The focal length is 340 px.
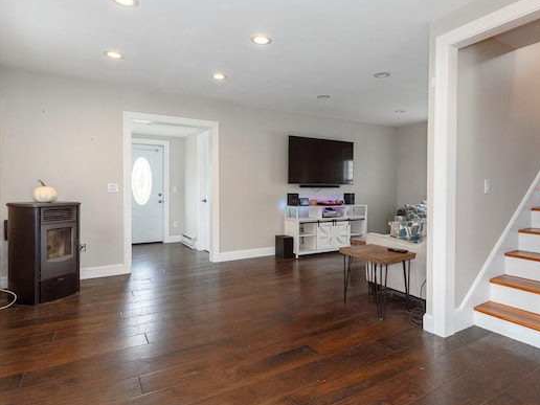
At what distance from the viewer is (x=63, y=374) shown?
7.01ft

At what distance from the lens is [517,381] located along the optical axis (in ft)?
6.44

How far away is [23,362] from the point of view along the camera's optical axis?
7.49 ft

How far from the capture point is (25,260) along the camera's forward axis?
3430 mm

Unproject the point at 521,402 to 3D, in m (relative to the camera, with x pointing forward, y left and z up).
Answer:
(1.78, -1.36, -1.08)

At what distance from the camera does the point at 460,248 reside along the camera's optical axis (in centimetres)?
262

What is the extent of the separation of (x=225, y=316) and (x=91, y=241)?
2.32 m

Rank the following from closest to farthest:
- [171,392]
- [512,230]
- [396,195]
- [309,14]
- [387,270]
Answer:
[171,392]
[309,14]
[512,230]
[387,270]
[396,195]

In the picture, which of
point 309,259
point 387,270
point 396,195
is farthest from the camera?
point 396,195

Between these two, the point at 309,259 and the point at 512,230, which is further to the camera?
the point at 309,259

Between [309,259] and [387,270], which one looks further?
[309,259]

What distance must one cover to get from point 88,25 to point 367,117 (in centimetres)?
488

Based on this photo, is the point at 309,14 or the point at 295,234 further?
the point at 295,234

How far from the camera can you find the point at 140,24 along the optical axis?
2.78 meters

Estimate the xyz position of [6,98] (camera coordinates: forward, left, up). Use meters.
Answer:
(3.86, 2.91, 1.15)

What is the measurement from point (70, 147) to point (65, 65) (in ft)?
3.13

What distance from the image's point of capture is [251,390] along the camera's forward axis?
1929 millimetres

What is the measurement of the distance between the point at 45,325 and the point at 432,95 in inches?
144

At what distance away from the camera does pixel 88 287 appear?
396cm

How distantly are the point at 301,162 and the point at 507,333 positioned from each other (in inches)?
154

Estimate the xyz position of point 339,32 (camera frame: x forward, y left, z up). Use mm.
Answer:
(2886, -606, 1467)

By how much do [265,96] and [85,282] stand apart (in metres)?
3.39

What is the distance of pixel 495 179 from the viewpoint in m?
2.86
